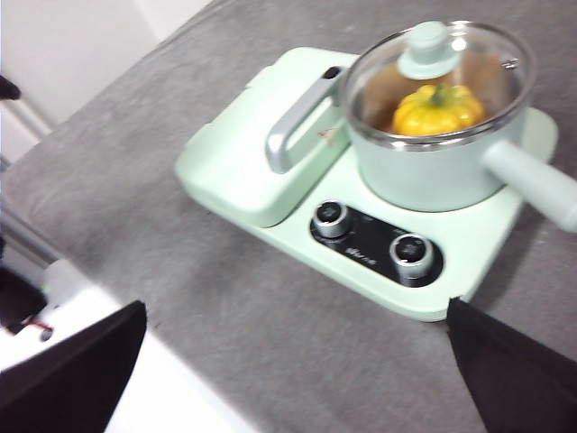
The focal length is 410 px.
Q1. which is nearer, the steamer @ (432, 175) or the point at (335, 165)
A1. The steamer @ (432, 175).

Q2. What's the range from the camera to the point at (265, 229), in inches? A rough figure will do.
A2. 17 inches.

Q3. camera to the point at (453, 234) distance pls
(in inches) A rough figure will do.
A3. 14 inches.

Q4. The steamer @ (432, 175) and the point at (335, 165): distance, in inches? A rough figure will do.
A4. 5 inches.

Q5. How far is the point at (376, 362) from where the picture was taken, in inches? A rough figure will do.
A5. 14 inches.

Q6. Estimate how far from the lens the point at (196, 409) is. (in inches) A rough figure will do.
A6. 15 inches.

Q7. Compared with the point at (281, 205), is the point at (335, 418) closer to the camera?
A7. Yes.

